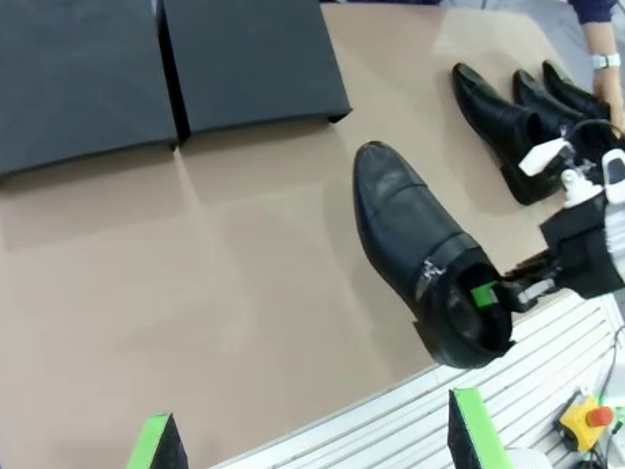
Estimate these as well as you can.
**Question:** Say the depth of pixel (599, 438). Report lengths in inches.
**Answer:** Its depth is about 30.7 inches.

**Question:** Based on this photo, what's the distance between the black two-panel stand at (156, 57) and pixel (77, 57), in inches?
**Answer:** Best guess: 3.6 inches.

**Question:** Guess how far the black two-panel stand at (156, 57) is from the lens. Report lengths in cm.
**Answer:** Looks like 52.5 centimeters.

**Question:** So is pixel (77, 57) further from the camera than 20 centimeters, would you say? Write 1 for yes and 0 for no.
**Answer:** 1

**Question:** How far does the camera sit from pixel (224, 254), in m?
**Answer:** Estimated at 0.557 meters.

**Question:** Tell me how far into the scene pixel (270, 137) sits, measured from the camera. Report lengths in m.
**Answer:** 0.638 meters, roughly.

